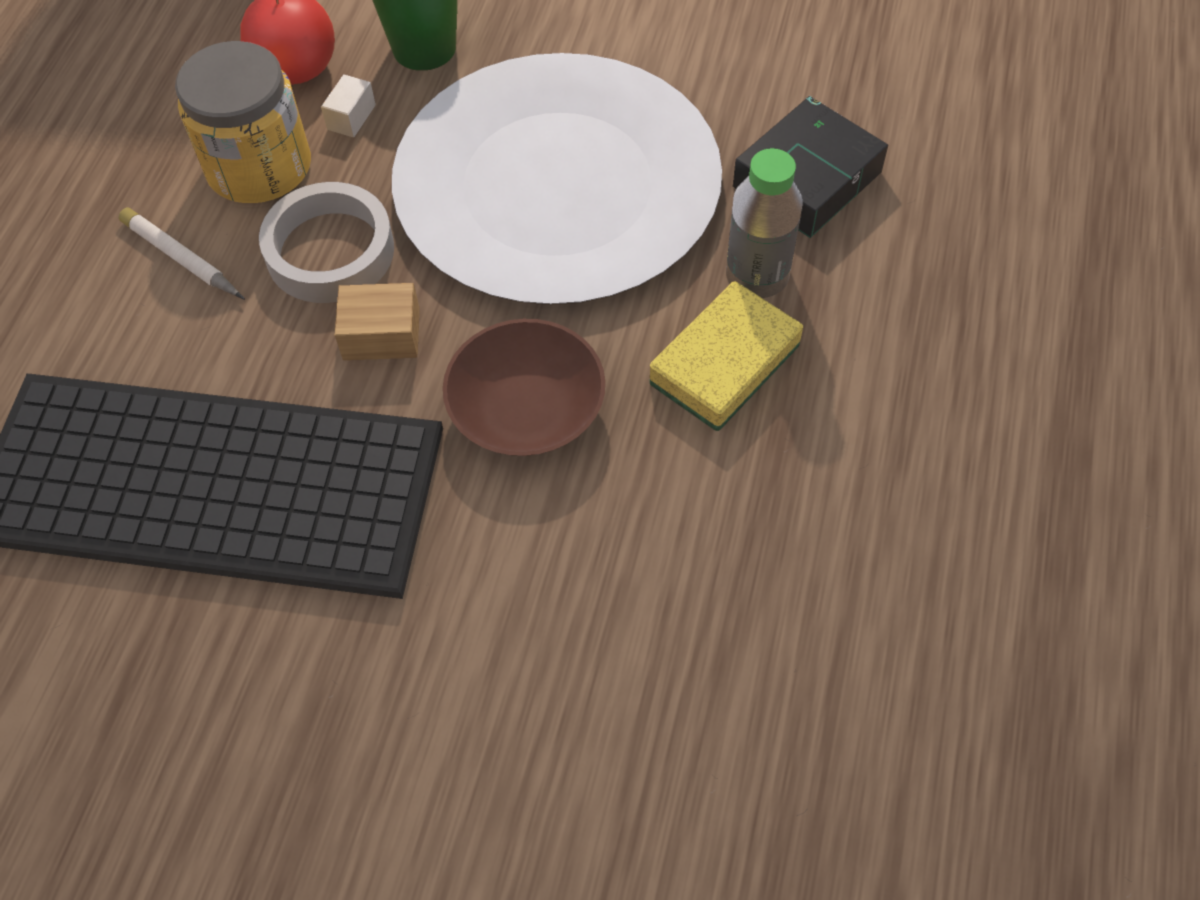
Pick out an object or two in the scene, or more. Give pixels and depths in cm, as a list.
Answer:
- bottle (764, 224): 88.7 cm

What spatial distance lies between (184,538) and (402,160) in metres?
0.35

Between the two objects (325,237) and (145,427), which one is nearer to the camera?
(145,427)

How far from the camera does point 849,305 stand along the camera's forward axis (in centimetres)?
95.2

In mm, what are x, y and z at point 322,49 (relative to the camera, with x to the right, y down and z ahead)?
(-223, -322, 1040)

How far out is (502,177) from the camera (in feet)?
3.33

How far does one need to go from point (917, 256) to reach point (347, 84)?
1.540ft

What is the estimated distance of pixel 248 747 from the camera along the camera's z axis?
79.2 cm

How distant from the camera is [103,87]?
107.7 centimetres

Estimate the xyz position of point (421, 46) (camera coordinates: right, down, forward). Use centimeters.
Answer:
(-14.5, -32.8, 105.4)

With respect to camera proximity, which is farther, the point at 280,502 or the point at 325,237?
the point at 325,237

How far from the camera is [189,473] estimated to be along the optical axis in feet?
2.87

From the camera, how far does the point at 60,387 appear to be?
907 mm

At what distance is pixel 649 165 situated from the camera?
1019mm

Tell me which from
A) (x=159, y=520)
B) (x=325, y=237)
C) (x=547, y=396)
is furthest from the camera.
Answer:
(x=325, y=237)

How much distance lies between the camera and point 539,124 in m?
1.04

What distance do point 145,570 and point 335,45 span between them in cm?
49.4

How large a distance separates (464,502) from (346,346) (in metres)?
0.15
